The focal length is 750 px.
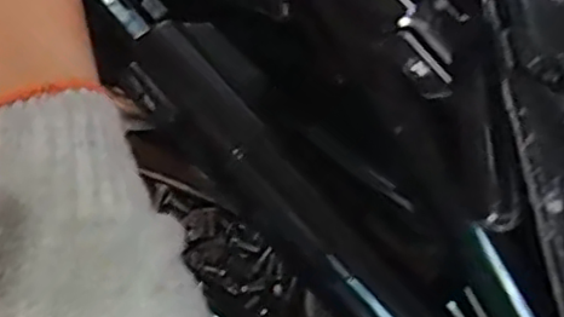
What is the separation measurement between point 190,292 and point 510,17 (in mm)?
107

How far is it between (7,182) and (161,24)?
8.7 centimetres

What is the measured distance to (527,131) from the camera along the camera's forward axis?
0.601ft

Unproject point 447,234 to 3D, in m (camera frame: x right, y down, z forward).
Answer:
(0.051, 0.024, 0.243)

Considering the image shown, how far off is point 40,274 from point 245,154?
9.2cm

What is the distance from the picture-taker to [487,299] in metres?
0.240

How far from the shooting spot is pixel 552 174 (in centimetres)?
18.0

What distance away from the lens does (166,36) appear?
0.842 ft

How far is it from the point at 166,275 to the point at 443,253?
9.1cm

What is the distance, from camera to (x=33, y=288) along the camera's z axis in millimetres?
177

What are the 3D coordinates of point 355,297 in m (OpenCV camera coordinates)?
(0.023, 0.044, 0.242)

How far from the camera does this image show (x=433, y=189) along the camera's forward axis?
24.5 centimetres

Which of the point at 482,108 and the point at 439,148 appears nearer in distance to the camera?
the point at 482,108

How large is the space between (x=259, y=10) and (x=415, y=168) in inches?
2.94

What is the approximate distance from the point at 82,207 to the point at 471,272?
0.400 ft

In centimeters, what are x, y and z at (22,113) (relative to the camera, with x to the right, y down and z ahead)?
(-7.4, -1.3, 20.7)

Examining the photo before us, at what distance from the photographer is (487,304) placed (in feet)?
0.788

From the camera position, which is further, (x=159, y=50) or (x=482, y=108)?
(x=159, y=50)

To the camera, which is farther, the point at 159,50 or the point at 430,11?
the point at 159,50

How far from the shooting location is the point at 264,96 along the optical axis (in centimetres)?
26.3

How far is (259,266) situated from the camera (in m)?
0.307
